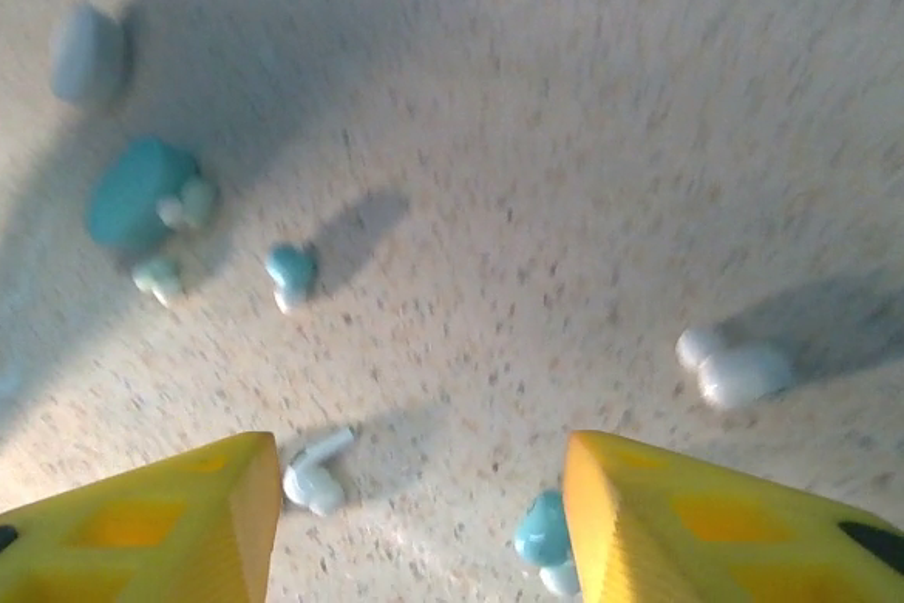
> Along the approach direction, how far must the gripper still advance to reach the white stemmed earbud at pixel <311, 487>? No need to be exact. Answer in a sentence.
In the gripper's forward direction, the gap from the tips to the white stemmed earbud at pixel <311, 487> measures 82 millimetres.
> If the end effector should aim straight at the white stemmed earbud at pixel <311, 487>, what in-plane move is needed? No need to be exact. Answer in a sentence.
The end effector points straight at the white stemmed earbud at pixel <311, 487> after shifting 37 millimetres left and 99 millimetres down.
